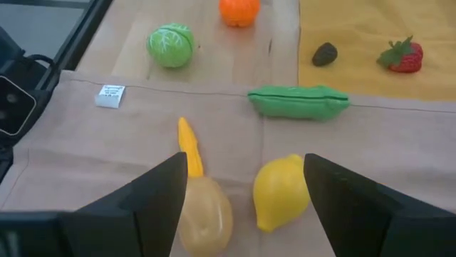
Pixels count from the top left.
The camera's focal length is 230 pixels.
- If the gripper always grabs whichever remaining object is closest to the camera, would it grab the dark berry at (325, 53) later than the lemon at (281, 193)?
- Yes.
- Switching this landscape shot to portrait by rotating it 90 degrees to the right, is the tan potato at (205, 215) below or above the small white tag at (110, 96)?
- Below.
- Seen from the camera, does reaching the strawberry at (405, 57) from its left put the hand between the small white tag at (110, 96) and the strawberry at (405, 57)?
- Yes.
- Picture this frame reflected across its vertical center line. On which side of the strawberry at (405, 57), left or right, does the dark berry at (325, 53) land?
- Right.
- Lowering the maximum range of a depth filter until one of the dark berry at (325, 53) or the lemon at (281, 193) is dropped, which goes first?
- The dark berry.
